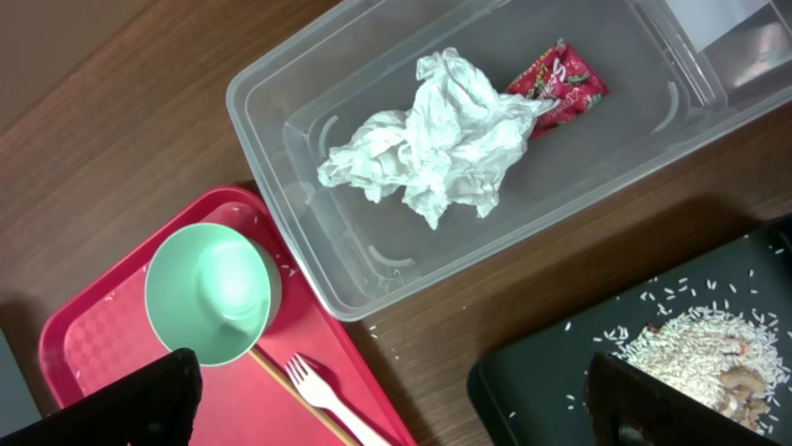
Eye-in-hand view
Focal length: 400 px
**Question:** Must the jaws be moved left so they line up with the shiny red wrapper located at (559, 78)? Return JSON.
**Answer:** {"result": false}

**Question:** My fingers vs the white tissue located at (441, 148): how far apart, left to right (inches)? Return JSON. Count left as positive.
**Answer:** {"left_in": -1.4}

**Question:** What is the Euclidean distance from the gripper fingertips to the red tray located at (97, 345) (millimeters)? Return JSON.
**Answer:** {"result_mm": 445}

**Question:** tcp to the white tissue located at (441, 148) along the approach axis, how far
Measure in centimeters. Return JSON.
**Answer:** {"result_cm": 22.9}

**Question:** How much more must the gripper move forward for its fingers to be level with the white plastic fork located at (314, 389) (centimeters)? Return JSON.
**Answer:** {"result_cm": 18.9}

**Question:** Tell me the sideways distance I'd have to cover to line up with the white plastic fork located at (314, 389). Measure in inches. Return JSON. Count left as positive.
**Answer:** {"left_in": 2.7}

